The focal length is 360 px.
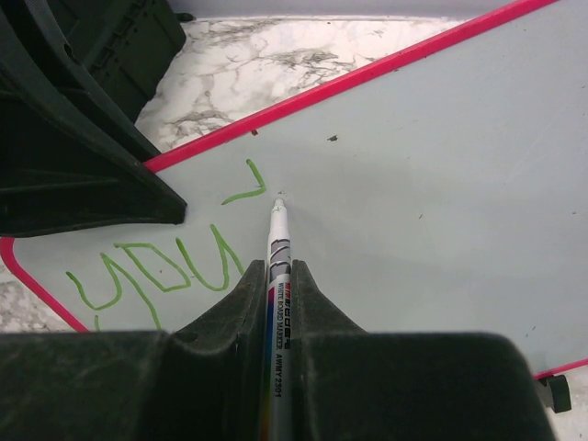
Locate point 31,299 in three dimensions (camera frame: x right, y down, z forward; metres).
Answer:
(-0.363, 0.105, 0.489)

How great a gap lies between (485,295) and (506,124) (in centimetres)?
11.5

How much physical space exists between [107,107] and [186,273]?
0.308ft

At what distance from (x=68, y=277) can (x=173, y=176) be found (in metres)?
0.088

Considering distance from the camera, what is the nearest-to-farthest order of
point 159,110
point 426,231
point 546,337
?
point 426,231
point 546,337
point 159,110

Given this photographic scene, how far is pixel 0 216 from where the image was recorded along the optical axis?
0.147 meters

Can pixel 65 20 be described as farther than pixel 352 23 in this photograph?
No

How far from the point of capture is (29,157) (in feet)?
0.465

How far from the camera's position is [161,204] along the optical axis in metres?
0.173

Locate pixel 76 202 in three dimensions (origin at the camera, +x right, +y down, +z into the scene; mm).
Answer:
(-99, -9, 161)

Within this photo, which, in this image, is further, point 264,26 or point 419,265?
point 264,26

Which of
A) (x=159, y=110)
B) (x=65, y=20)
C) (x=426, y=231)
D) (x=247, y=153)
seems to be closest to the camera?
(x=247, y=153)

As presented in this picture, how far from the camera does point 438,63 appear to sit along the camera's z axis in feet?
0.518

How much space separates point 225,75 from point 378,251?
0.455 metres

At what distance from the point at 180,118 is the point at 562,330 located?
0.525m

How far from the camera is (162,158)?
0.170 metres

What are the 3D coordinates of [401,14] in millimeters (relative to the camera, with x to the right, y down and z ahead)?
(149, -297, 509)

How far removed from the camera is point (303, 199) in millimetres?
187

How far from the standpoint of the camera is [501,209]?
19.9cm

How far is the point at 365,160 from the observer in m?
0.178

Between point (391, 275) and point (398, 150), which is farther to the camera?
point (391, 275)

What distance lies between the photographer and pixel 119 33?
19.04 inches

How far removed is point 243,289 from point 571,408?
309 millimetres
